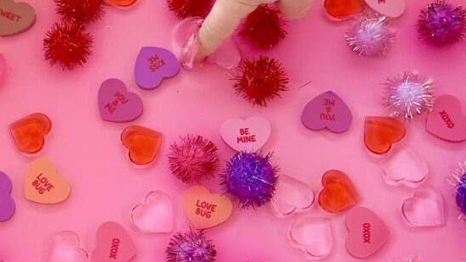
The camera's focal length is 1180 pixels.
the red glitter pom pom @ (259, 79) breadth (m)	0.022
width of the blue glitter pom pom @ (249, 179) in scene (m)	0.022
